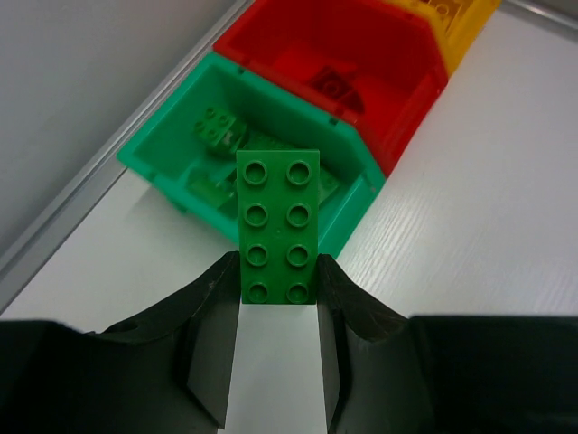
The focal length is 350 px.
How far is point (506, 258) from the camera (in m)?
0.307
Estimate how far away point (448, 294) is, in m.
0.300
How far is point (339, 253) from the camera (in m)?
0.289
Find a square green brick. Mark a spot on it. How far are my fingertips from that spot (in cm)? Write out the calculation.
Where the fingertips would meet: at (277, 260), depth ≈ 14.9 cm
Square green brick: at (277, 192), depth ≈ 13.6 cm
Ahead = object depth − fingertip depth = 13.6 − 14.9 = -1.3 cm
Right of the fingertips ≈ 0.1 cm
Down from the fingertips ≈ -2.8 cm
Total distance = √(ahead² + right² + down²) = √((-1.3)² + 0.1² + (-2.8)²) = 3.1 cm
